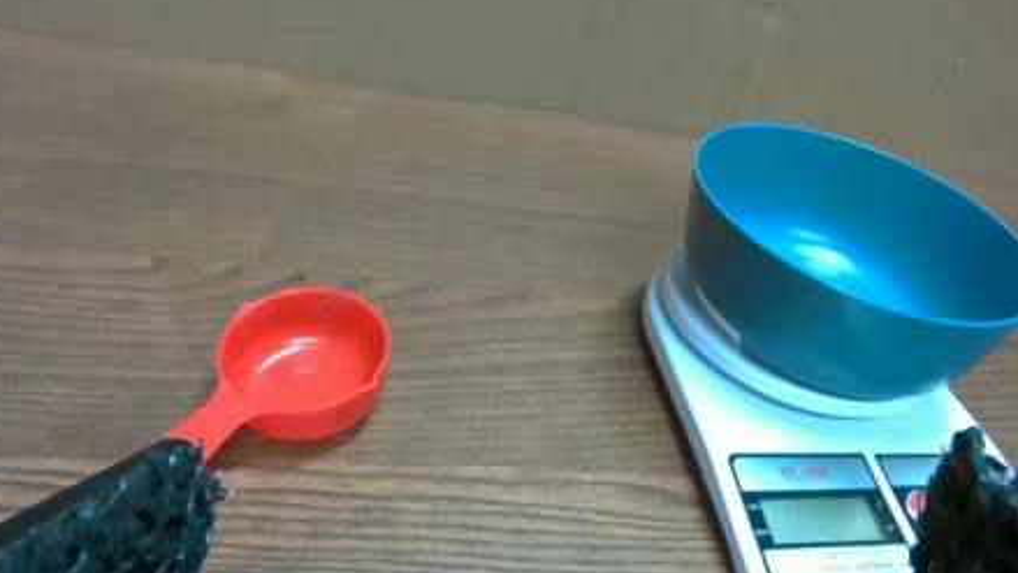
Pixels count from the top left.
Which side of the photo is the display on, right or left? right
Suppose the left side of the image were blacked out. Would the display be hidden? no
